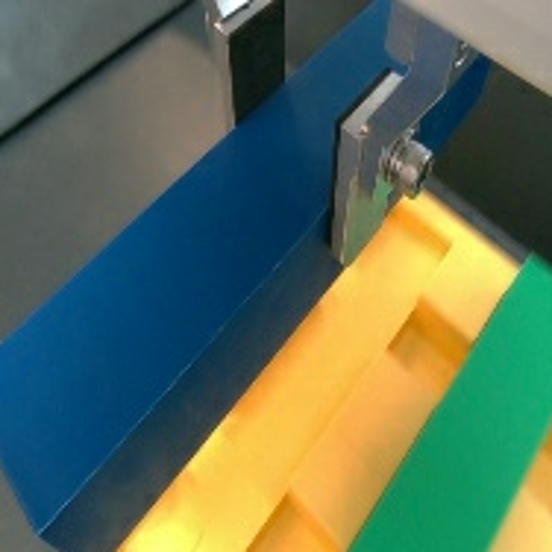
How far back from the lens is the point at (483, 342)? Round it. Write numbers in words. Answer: twenty centimetres
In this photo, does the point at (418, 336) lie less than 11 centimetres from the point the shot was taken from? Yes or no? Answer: no
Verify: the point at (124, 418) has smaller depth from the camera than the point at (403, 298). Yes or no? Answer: yes
